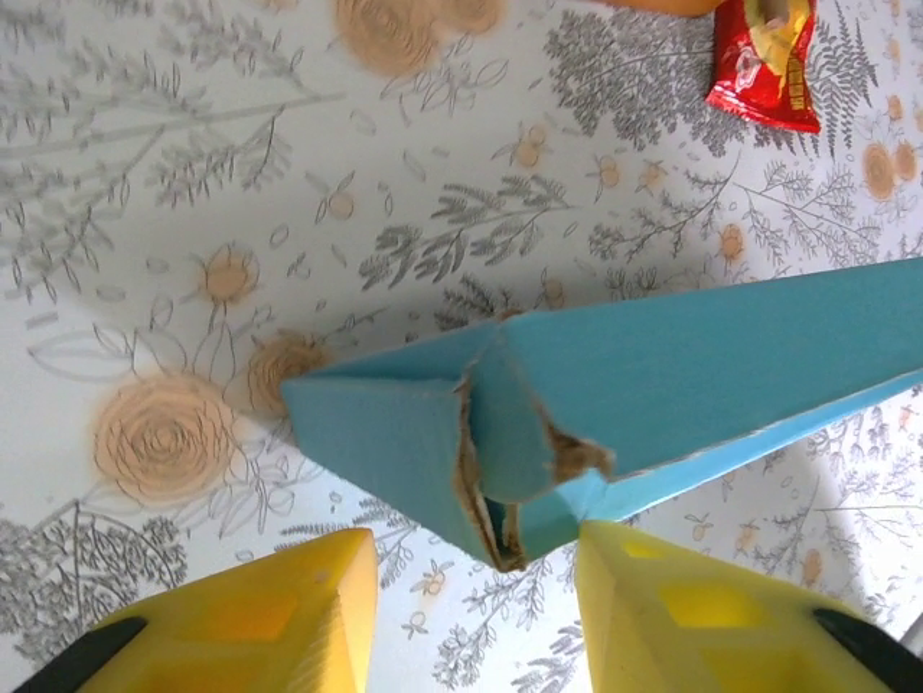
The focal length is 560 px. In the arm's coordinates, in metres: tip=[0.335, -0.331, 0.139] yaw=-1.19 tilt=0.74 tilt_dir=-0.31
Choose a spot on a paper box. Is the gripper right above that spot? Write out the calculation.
Paper box: pixel (678, 377)
Where the gripper would land: (477, 553)
Error right in the image ≈ 0.034 m
Error up in the image ≈ 0.028 m
Image right, in the arm's axes = (cos(yaw), sin(yaw)) = (cos(-1.19), sin(-1.19)) = (0.372, -0.928)
Image up, in the arm's axes = (-sin(yaw), cos(yaw)) = (0.928, 0.372)
Move = error right * image right + error up * image up = 0.034 * (0.372, -0.928) + 0.028 * (0.928, 0.372) = (0.039, -0.021) m
Target = tip + move = (0.335, -0.331) + (0.039, -0.021) = (0.374, -0.352) m
Length of the move = sqrt(0.039^2 + (-0.021)^2) = 0.044 m
Lined up (within 0.02 m)? 0.044 >= 0.02, so no
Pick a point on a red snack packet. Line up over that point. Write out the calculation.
Red snack packet: pixel (765, 58)
Where the gripper would land: (477, 553)
Error right in the image ≈ 0.241 m
Error up in the image ≈ 0.211 m
Image right, in the arm's axes = (cos(yaw), sin(yaw)) = (cos(-1.19), sin(-1.19)) = (0.372, -0.928)
Image up, in the arm's axes = (-sin(yaw), cos(yaw)) = (0.928, 0.372)
Move = error right * image right + error up * image up = 0.241 * (0.372, -0.928) + 0.211 * (0.928, 0.372) = (0.285, -0.145) m
Target = tip + move = (0.335, -0.331) + (0.285, -0.145) = (0.620, -0.476) m
Length of the move = sqrt(0.285^2 + (-0.145)^2) = 0.320 m
Lined up before the move (within 0.02 m)? 0.320 >= 0.02, so no
